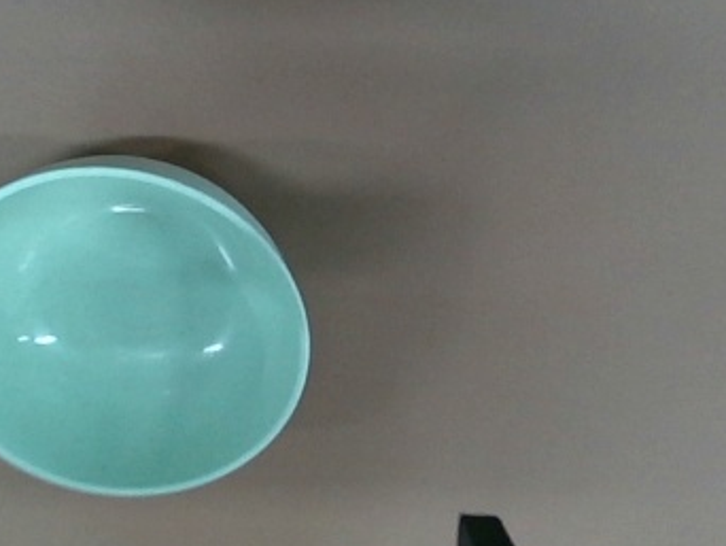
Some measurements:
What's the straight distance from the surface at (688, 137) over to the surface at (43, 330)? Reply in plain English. Around 0.262 m.
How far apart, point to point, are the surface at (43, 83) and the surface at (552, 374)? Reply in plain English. Around 0.242 m.
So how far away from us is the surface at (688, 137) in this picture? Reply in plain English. 0.320 m, roughly.
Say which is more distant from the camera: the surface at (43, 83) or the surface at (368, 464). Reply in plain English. The more distant is the surface at (368, 464).
